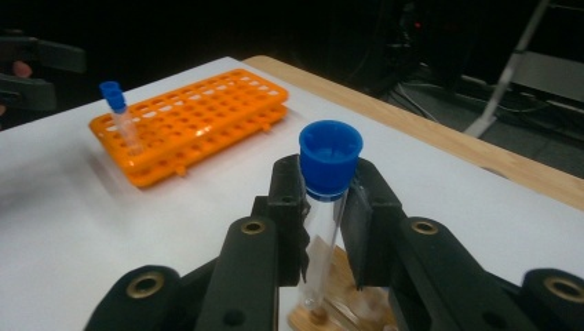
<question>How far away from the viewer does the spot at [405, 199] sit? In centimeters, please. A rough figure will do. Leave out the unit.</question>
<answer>34</answer>
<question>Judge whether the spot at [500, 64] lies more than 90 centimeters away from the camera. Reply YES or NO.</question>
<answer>YES.</answer>
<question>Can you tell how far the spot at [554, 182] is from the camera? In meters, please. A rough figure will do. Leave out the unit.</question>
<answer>0.39</answer>
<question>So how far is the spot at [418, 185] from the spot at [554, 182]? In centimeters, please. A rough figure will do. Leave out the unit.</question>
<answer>20</answer>
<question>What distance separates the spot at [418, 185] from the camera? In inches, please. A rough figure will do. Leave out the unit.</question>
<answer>14</answer>
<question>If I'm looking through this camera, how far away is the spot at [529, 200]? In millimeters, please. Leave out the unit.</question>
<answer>340</answer>
